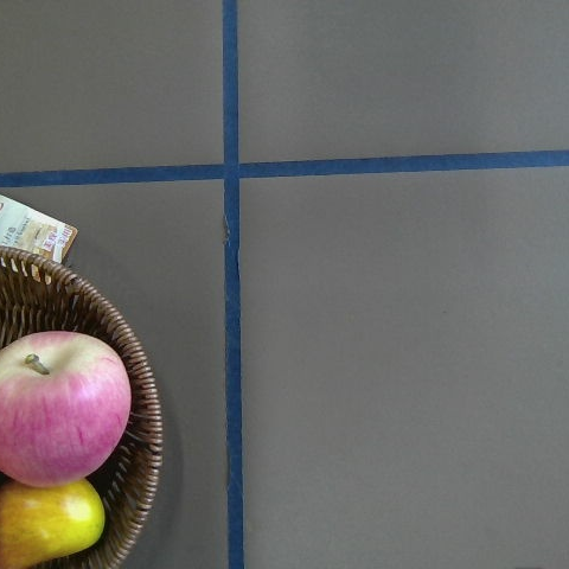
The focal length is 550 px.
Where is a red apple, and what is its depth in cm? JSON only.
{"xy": [49, 397], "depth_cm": 27.8}
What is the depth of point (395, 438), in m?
0.35
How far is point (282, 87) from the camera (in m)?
0.36
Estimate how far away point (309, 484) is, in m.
0.35
